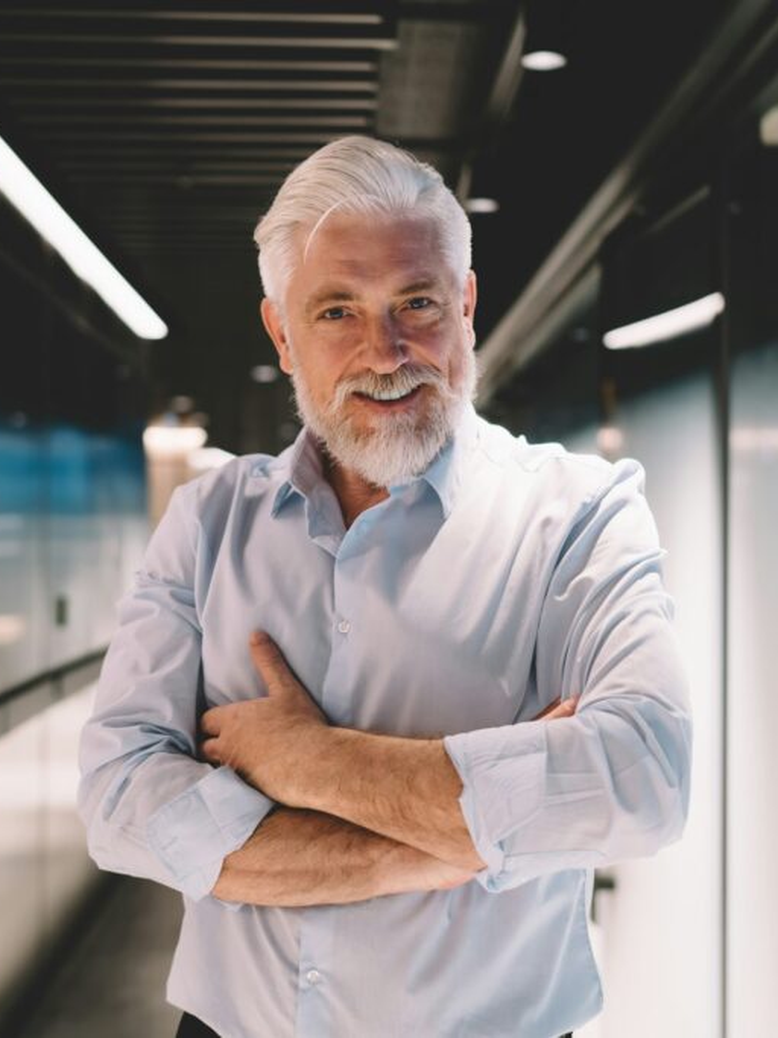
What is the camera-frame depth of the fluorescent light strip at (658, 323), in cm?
377.5
